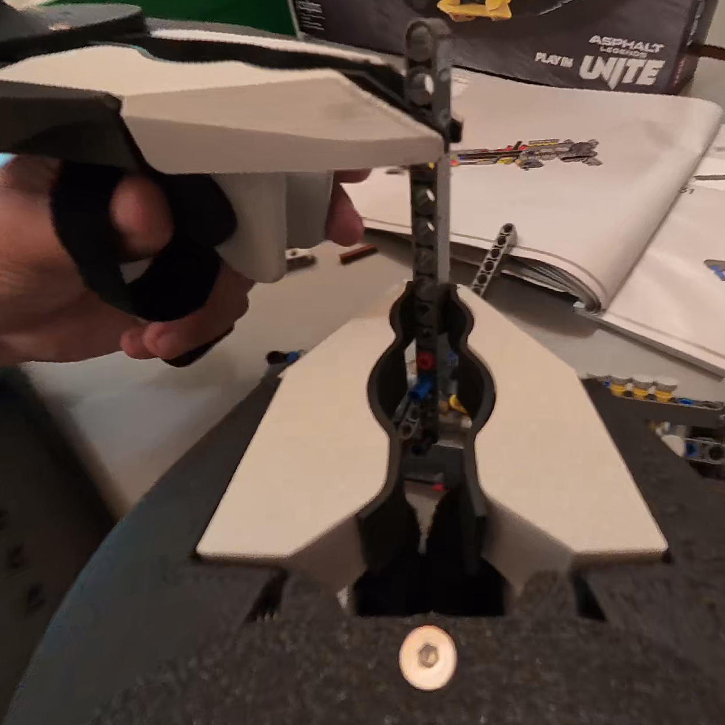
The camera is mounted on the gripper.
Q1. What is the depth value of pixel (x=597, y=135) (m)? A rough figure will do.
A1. 0.28 meters.

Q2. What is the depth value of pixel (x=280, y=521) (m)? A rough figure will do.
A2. 0.07 meters.

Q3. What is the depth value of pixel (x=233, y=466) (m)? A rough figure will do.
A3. 0.08 meters.

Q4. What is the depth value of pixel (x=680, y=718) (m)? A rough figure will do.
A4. 0.04 meters.

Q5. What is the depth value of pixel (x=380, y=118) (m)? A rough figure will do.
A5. 0.10 meters.

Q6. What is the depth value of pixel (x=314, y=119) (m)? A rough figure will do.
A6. 0.10 meters.

